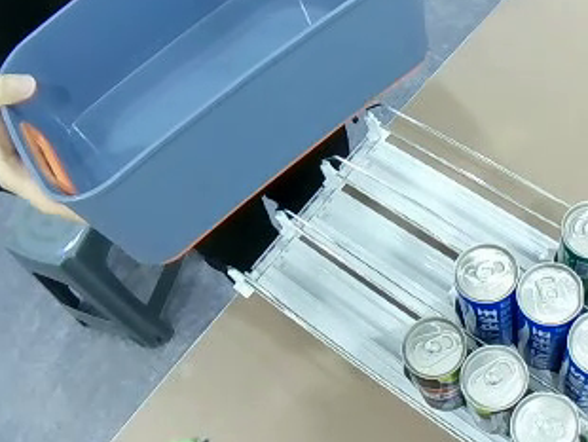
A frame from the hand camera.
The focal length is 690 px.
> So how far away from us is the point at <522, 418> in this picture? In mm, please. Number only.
464
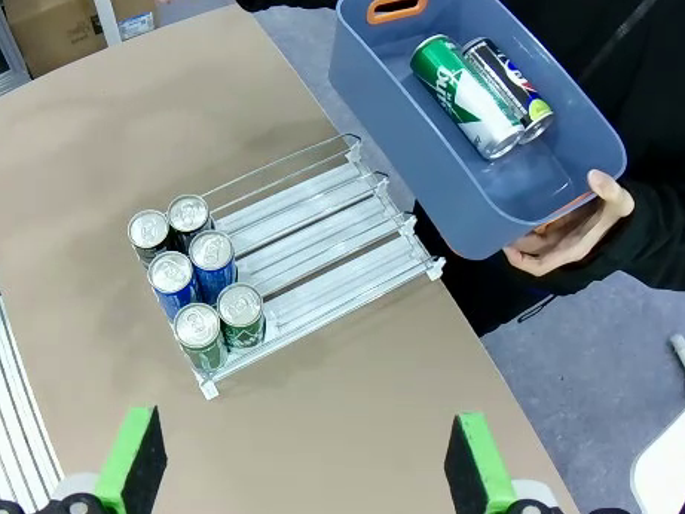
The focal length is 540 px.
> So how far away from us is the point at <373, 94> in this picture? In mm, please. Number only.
491
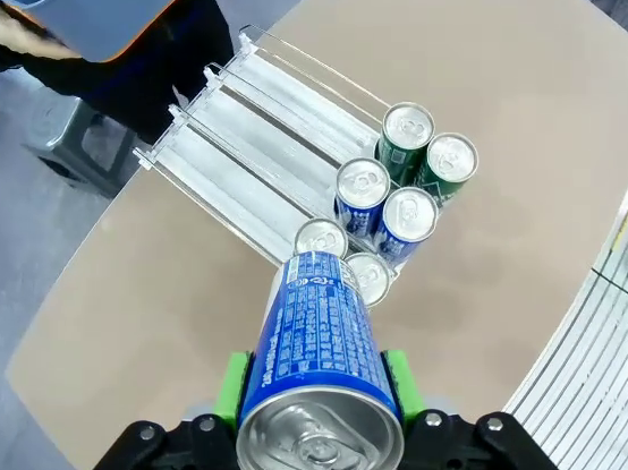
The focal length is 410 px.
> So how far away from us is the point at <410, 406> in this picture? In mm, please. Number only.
110
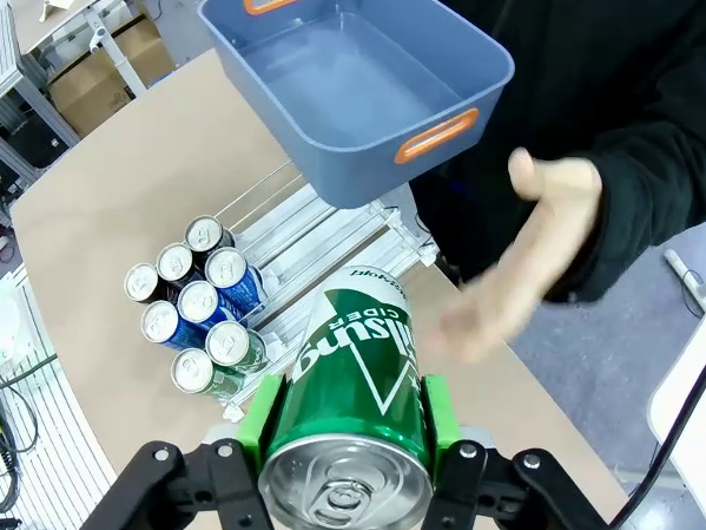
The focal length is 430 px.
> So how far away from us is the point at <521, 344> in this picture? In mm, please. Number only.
1491
